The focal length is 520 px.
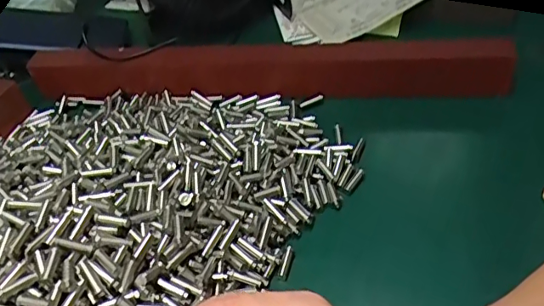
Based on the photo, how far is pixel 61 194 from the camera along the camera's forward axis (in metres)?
0.304

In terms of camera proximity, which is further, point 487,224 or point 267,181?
point 487,224

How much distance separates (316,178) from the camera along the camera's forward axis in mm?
356

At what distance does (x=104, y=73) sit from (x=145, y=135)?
0.398 ft

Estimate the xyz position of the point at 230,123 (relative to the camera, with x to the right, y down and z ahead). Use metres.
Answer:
(-0.030, -0.022, 0.382)

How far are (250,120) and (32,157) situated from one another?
15.6cm

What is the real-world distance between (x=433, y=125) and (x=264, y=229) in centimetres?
16.6

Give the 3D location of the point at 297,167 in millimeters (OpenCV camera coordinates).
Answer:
(18, 10, 355)

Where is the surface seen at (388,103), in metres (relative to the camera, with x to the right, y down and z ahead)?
(0.094, -0.040, 0.416)

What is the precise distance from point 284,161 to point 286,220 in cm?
4.3

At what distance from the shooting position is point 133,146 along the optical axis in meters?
0.350

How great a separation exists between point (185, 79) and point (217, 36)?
0.050 metres

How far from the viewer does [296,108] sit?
16.25 inches

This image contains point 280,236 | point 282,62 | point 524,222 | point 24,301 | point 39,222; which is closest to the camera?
point 24,301

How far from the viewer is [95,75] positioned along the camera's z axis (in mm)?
451

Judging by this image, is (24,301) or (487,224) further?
(487,224)

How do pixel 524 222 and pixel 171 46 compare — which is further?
pixel 524 222

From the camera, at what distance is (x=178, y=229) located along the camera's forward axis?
0.289 m

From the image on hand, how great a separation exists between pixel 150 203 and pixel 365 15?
0.279m

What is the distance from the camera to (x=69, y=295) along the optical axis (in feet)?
0.839

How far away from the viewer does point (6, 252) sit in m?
0.268

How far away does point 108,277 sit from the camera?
0.876 feet

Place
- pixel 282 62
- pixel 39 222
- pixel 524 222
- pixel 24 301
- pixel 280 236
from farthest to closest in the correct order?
pixel 524 222 > pixel 282 62 > pixel 280 236 > pixel 39 222 > pixel 24 301
